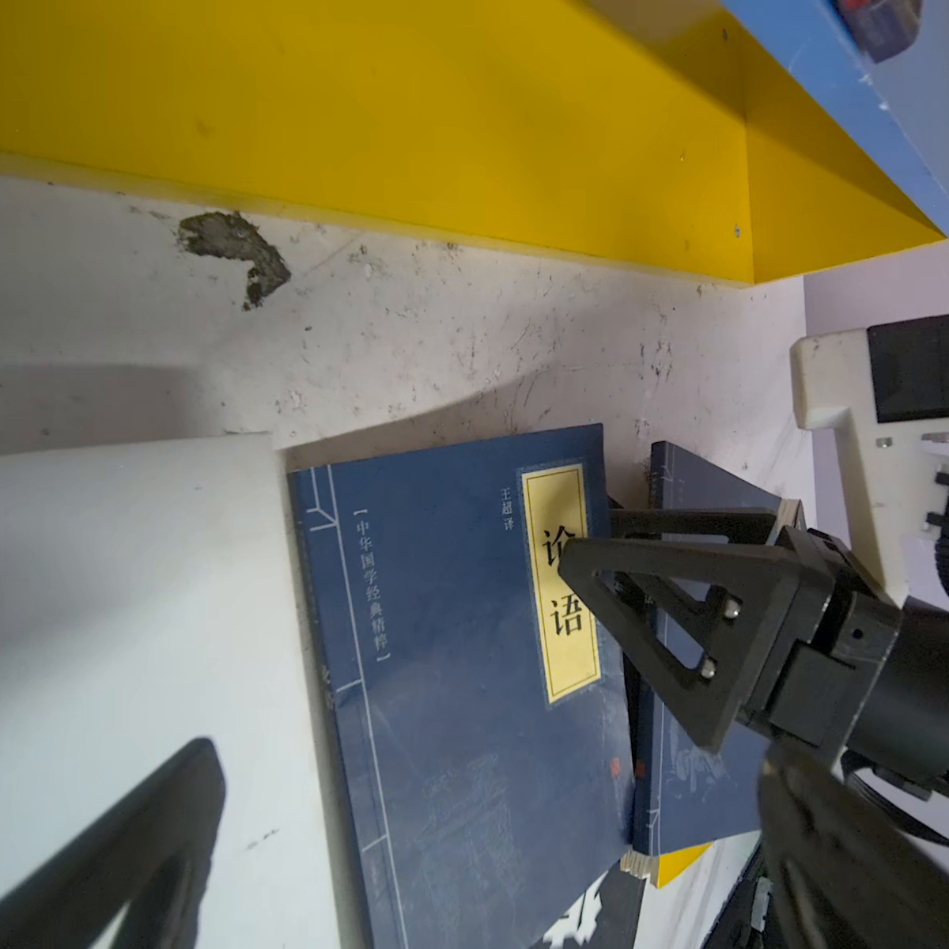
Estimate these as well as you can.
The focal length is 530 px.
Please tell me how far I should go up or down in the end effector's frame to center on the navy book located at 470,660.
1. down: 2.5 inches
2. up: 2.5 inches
1
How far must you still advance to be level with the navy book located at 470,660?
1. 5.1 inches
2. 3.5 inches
2
